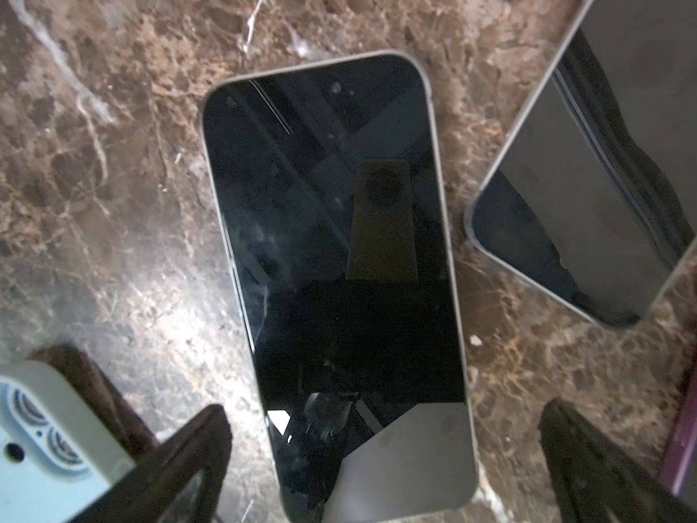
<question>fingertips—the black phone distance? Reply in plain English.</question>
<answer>The gap is 4.3 cm.</answer>
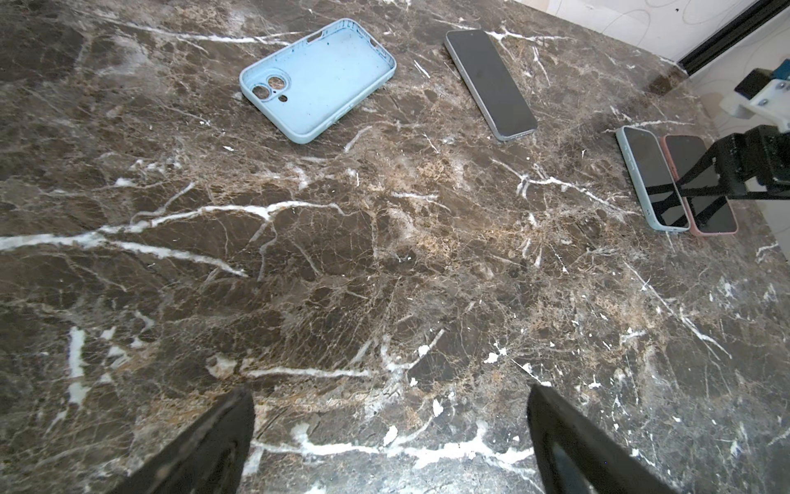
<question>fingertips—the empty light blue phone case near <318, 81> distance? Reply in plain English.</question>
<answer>The gap is 26.9 cm.</answer>
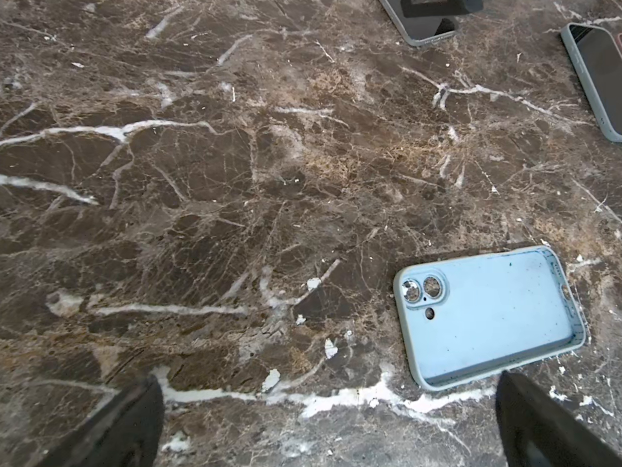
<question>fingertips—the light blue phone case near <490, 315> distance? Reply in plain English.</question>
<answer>The gap is 19.7 cm.</answer>
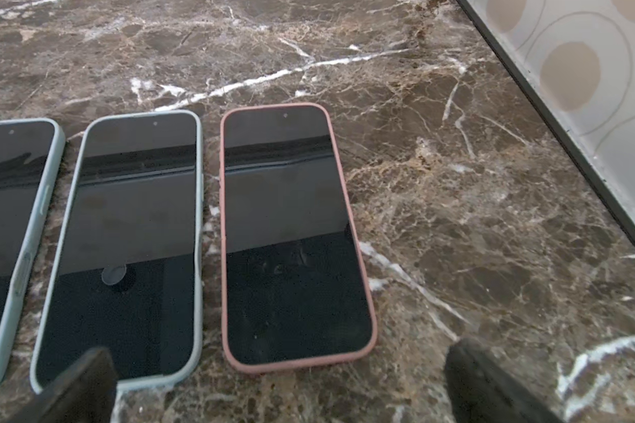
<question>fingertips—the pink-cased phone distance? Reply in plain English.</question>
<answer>The gap is 9.2 cm.</answer>
